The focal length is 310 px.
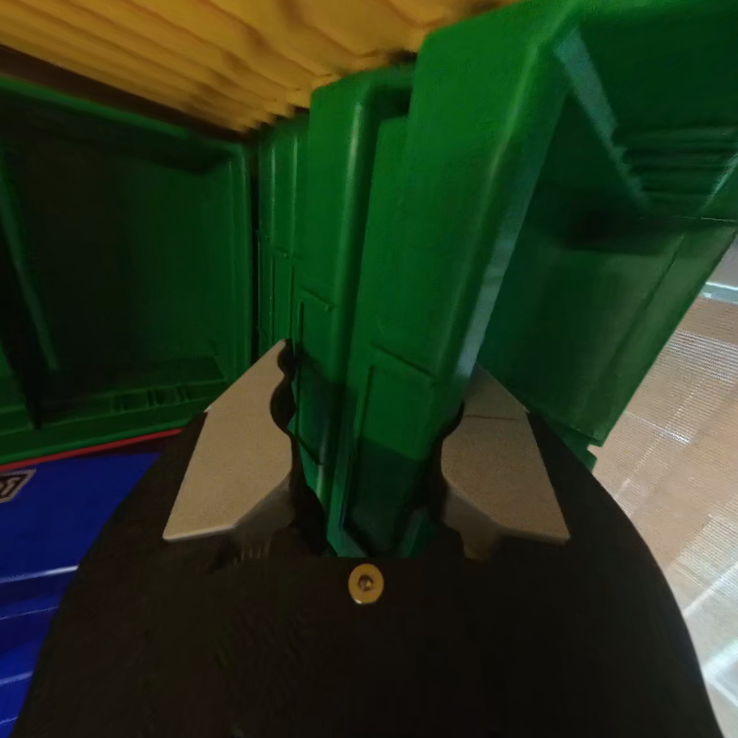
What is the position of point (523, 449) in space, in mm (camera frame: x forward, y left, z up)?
(79, -39, -21)

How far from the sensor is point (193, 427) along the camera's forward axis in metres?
0.086

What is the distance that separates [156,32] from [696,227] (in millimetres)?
328

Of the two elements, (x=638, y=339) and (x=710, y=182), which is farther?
(x=638, y=339)

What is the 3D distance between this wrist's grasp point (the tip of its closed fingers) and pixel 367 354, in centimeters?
5.8

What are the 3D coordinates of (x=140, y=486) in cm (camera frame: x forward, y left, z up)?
(7.1, 5.2, -2.7)

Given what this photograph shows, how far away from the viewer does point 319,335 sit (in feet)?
0.392

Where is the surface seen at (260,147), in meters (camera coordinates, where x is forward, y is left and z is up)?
(0.196, 0.069, 0.140)

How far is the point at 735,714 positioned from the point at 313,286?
581 mm

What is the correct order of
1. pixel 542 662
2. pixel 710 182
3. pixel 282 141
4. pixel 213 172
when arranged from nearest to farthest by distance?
pixel 542 662 < pixel 710 182 < pixel 282 141 < pixel 213 172

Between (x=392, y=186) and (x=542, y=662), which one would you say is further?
(x=392, y=186)

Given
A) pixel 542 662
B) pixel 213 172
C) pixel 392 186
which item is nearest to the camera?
pixel 542 662

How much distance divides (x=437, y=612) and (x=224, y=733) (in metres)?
0.030

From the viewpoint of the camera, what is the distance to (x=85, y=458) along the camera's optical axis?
237 millimetres

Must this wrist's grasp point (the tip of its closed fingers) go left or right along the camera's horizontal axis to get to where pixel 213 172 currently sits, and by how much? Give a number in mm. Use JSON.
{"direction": "left", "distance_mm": 124}

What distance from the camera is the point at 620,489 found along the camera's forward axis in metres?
0.366

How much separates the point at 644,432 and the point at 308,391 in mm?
399

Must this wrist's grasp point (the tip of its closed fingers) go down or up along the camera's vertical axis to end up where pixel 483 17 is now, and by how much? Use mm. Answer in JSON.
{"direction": "up", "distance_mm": 48}

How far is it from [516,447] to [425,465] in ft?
0.080

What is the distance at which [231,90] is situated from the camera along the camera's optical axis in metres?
0.139

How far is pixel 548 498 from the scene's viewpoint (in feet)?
0.221

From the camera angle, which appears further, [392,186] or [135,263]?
[135,263]

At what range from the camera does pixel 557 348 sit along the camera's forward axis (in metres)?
0.305

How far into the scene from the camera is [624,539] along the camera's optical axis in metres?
0.060

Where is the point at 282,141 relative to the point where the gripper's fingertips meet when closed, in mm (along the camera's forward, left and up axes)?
(9, 45, 106)

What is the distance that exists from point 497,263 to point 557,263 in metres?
0.266

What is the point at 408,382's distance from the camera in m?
0.083
